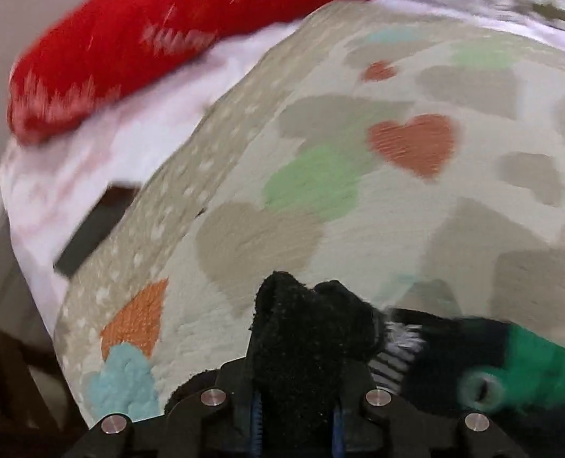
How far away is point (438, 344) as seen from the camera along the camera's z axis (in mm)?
178

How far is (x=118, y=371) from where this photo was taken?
258mm

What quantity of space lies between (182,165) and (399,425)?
0.378 m

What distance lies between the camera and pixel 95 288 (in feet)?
1.050

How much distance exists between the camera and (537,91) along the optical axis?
0.271 metres

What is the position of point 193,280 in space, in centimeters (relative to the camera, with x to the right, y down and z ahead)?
(-8.4, 4.7, 29.5)

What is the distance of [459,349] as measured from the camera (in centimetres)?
17.2

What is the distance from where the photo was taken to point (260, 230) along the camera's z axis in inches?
11.78

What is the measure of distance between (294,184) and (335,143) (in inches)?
2.51

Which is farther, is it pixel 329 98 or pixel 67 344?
pixel 329 98

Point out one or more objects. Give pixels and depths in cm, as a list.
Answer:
- black pants [306, 340]: 9.5 cm
- blanket [348, 181]: 29.6 cm

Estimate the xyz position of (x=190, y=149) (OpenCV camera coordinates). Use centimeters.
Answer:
(-11.6, -10.2, 39.6)

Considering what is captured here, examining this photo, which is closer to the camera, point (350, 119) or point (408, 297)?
point (408, 297)

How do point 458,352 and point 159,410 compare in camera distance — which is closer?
point 458,352

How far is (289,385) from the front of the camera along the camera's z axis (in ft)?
0.290

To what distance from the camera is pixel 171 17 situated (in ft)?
1.639

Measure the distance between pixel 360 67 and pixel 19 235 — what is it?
63.4cm

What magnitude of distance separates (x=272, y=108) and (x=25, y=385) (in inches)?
25.49
